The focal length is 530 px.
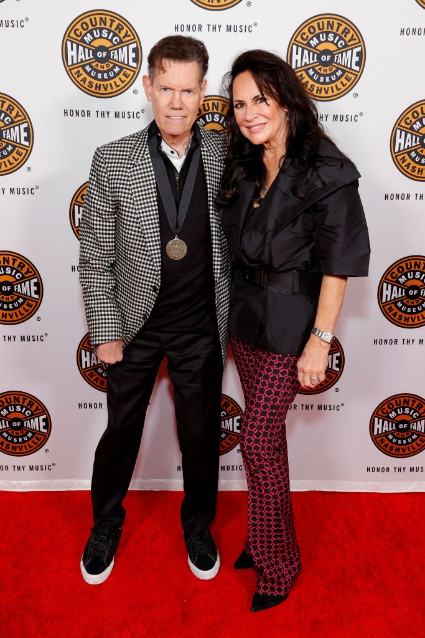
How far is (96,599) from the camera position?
203cm

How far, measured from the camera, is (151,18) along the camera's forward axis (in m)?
2.12

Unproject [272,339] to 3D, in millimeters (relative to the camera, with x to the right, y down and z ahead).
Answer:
(206, 71, 1818)

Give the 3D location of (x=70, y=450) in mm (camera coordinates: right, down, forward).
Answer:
(-710, 658, 2670)

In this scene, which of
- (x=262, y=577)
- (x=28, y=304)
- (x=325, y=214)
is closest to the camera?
(x=325, y=214)

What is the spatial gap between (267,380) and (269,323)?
0.20 m

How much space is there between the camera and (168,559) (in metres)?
2.23

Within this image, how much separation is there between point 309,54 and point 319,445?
1.78 meters

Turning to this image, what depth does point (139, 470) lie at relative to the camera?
106 inches

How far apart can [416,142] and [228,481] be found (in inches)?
71.4

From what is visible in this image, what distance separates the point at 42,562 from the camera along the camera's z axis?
2.20 m

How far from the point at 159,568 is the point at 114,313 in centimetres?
107

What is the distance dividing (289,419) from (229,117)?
56.6 inches

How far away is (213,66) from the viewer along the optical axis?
217 cm

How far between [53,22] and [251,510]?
2.04m

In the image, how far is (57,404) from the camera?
2.60 metres

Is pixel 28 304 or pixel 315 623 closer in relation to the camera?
pixel 315 623

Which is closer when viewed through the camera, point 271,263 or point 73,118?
point 271,263

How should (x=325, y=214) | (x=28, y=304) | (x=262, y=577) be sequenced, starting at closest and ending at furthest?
(x=325, y=214) < (x=262, y=577) < (x=28, y=304)

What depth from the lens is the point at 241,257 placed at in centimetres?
184

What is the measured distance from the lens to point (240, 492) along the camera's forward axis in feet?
8.88

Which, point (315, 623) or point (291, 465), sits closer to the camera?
point (315, 623)

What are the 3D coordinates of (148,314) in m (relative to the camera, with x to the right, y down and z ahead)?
(-0.23, -0.02, 1.95)
